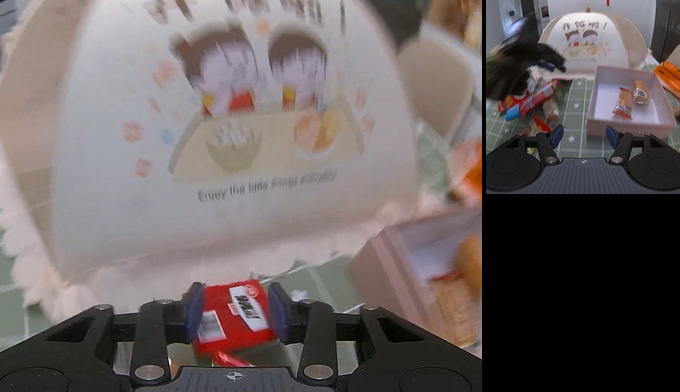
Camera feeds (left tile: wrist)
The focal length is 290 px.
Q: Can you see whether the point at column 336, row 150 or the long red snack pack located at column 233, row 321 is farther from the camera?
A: the point at column 336, row 150
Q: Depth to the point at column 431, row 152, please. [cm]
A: I'd estimate 33 cm.
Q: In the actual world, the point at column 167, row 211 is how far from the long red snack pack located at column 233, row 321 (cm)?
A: 9 cm
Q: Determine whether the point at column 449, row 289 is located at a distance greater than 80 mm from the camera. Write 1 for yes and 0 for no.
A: 1
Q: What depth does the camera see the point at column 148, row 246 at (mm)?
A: Looks like 181 mm.
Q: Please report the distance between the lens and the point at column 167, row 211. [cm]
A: Roughly 18 cm.
